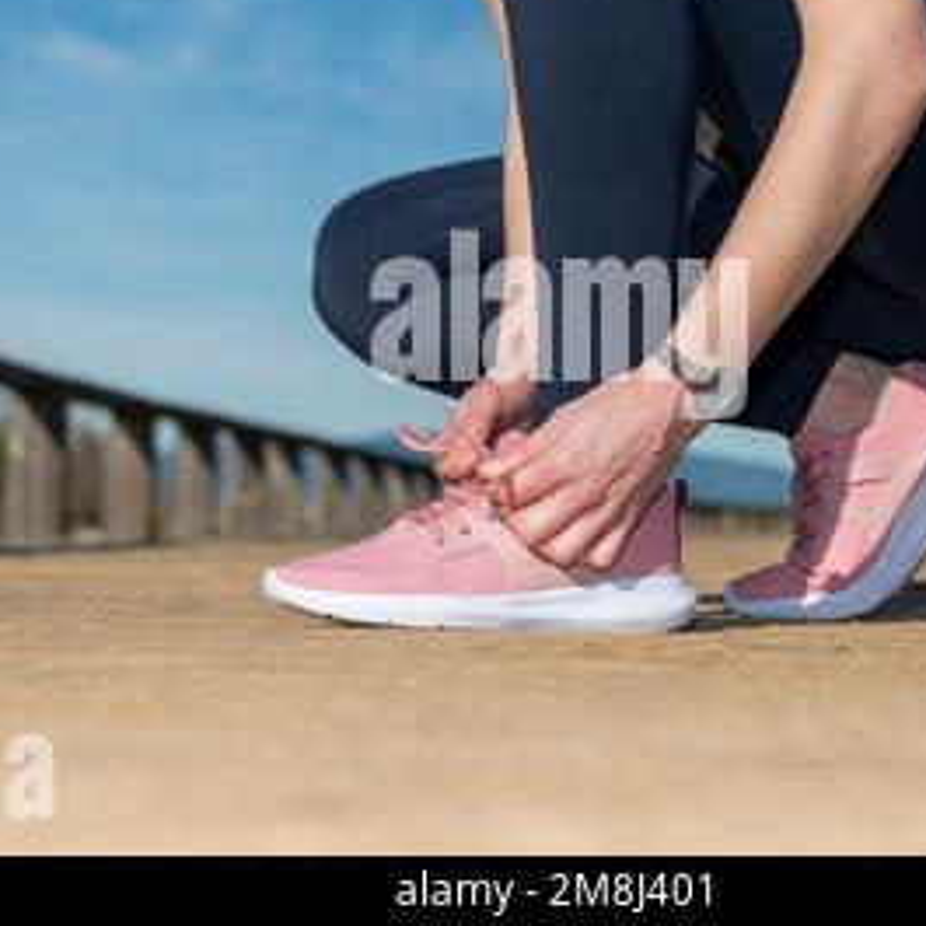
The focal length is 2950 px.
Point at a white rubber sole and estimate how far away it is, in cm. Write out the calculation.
Location: (511, 609)
Opposite edges: (267, 599), (693, 609)
Size in pixels = sqrt((693 - 267)^2 + (609 - 599)^2) = 426 px
Physical size: about 26.1 cm
Distance from the camera = focal length * physical size / size in pixels = 2950 * 26.1 / 426 = 180.7 cm
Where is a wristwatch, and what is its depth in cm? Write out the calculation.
Location: (704, 386)
Opposite edges: (658, 347), (739, 410)
Size in pixels = sqrt((739 - 658)^2 + (410 - 347)^2) = 103 px
Physical size: about 6.2 cm
Distance from the camera = focal length * physical size / size in pixels = 2950 * 6.2 / 103 = 177.6 cm
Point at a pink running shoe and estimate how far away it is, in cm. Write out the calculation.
Location: (490, 574)
Opposite edges: (270, 571), (683, 578)
Size in pixels = sqrt((683 - 270)^2 + (578 - 571)^2) = 413 px
Physical size: about 25.5 cm
Distance from the camera = focal length * physical size / size in pixels = 2950 * 25.5 / 413 = 182.1 cm
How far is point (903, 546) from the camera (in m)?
2.000
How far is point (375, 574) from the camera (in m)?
1.839
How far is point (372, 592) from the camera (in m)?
1.834
